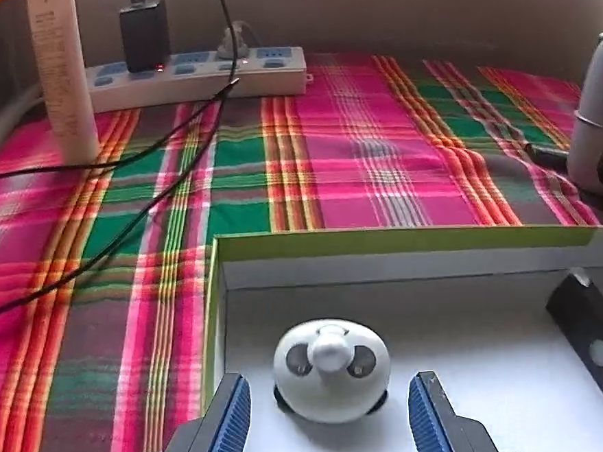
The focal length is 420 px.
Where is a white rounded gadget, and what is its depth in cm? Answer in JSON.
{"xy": [330, 367], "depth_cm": 15.5}
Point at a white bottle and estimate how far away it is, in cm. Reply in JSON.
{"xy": [52, 9], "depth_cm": 19.2}
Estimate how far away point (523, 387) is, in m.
0.17
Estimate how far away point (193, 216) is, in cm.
23.9
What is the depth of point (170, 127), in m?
0.32
